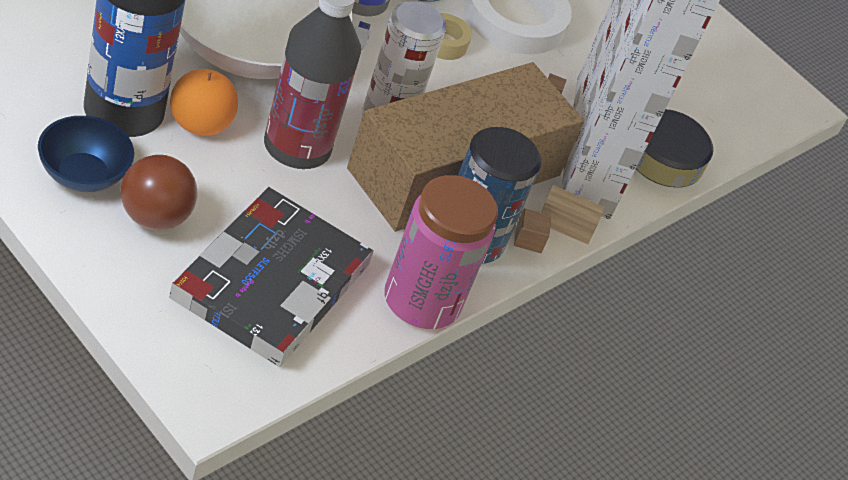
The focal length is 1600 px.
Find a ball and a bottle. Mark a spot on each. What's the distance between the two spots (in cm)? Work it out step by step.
Ball: pixel (159, 192), depth ≈ 136.7 cm
Bottle: pixel (313, 86), depth ≈ 142.9 cm
Difference across the image ≈ 16.0 cm
Depth difference = 142.9 - 136.7 = 6.2 cm
Distance = sqrt(difference across the image^2 + depth difference^2) = sqrt(16.0^2 + 6.2^2) = 17.2 cm
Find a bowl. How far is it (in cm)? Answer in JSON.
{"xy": [243, 32], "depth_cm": 160.8}
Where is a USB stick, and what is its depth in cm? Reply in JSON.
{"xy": [363, 33], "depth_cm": 164.5}
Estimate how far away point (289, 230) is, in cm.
142.4
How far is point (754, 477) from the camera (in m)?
2.370
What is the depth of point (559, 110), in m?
1.533
